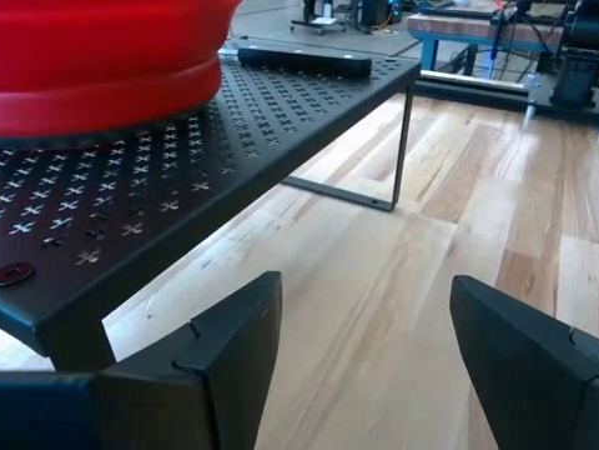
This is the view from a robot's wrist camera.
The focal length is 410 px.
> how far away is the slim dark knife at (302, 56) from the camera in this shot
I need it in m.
0.307
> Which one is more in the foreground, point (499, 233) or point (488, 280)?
point (488, 280)
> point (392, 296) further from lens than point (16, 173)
yes
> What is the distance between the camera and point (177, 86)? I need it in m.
0.197
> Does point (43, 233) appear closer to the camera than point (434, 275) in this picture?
yes
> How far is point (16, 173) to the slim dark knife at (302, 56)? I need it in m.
0.206
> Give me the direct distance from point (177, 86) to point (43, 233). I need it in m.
0.094
